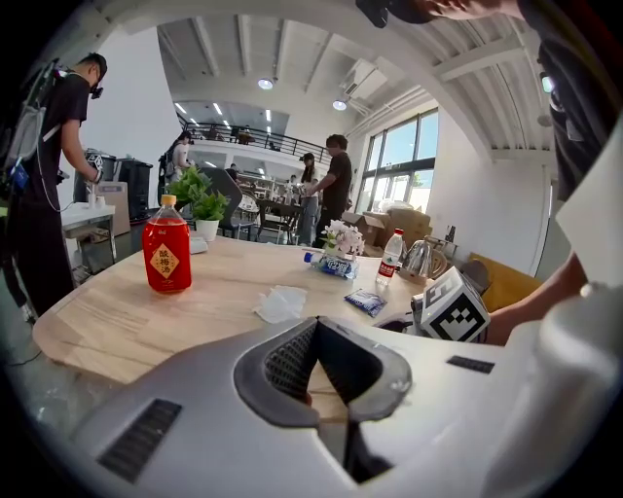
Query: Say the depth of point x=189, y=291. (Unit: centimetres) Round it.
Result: roughly 27 cm
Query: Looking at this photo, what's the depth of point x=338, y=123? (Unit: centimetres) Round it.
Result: roughly 550 cm
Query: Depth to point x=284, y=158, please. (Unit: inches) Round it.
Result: roughly 217 in
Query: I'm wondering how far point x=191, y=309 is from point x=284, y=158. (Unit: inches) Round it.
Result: roughly 258 in
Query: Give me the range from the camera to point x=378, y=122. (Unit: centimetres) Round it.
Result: roughly 433 cm
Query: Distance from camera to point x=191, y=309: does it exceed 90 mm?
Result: yes
